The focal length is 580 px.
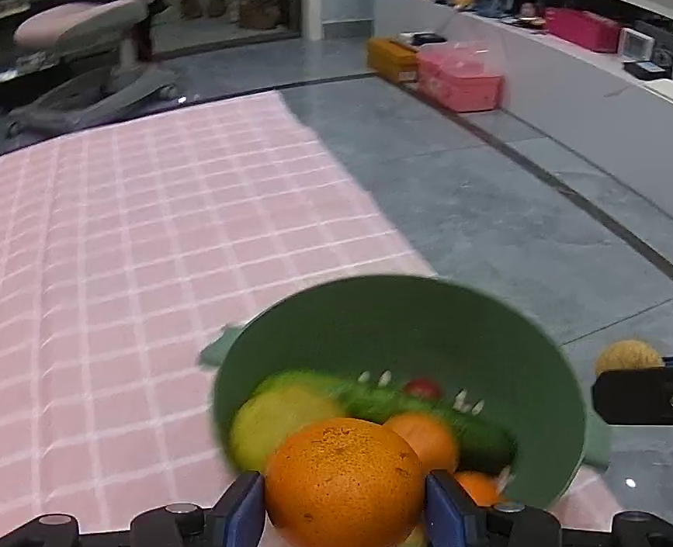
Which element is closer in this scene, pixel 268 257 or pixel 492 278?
pixel 268 257

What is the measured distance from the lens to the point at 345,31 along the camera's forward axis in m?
2.808

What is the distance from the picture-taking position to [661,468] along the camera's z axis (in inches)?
30.83

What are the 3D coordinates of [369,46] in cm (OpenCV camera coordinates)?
(13.5, -97.1, 232.8)

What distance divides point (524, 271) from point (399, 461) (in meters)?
1.126

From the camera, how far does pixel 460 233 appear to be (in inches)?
51.37

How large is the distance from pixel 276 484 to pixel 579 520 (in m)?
0.254

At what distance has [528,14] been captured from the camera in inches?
76.60

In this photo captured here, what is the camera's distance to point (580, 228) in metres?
1.338

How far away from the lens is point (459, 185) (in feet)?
4.898

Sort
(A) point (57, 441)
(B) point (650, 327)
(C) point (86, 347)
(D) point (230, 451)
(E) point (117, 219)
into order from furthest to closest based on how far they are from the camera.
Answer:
(B) point (650, 327)
(E) point (117, 219)
(C) point (86, 347)
(A) point (57, 441)
(D) point (230, 451)

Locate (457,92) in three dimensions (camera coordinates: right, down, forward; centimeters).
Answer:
(40.7, -62.7, 188.9)

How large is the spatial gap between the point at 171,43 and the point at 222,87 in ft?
3.278

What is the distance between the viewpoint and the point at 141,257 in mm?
529

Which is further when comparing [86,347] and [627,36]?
[627,36]

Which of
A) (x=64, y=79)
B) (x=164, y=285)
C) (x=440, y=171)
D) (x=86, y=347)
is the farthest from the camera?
(x=64, y=79)

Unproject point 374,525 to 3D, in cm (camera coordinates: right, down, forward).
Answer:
(0.9, 5.8, 12.5)

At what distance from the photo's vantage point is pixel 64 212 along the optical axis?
1.998 feet

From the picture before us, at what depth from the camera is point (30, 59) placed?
7.186 feet

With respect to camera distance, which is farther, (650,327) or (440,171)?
(440,171)

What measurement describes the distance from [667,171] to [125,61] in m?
1.950

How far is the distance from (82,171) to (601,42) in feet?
5.380

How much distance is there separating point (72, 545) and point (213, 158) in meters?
0.654
